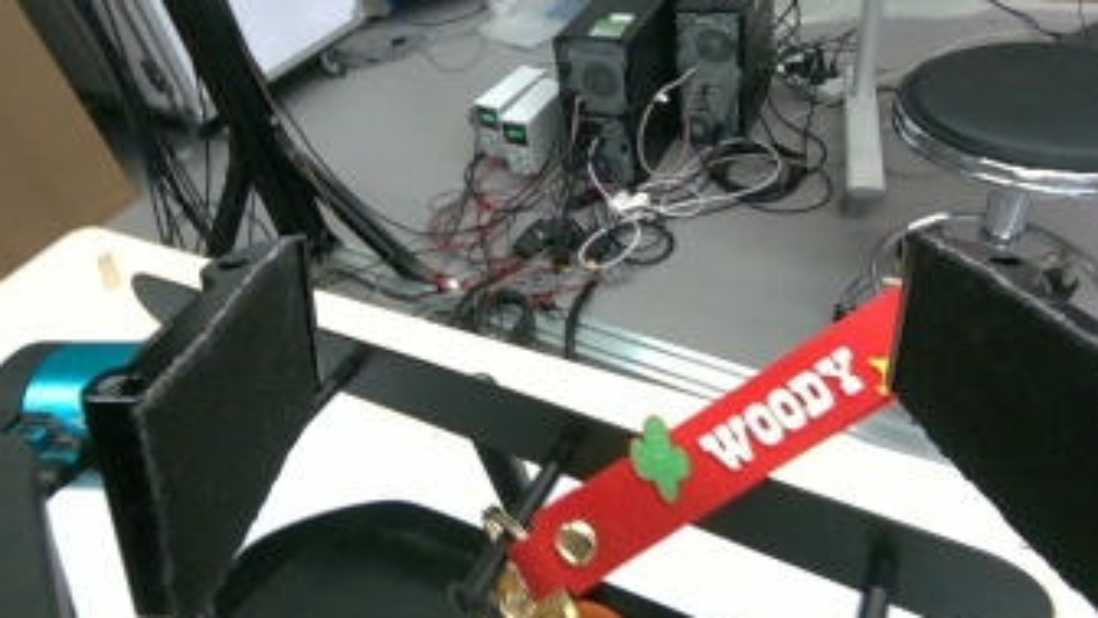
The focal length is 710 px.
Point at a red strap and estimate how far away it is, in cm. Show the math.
Pixel: (694, 465)
Endpoints: (699, 417), (744, 489)
Apparent size = √((744 − 699)² + (489 − 417)²) = 85 px
Physical size ≈ 1.5 cm
Depth = focal length × physical size / apparent size = 710 × 1.5 / 85 = 12.5 cm
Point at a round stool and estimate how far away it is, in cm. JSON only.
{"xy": [1047, 119], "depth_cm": 81.1}
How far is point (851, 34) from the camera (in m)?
1.943
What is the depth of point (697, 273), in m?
1.361
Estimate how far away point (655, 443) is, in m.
0.132
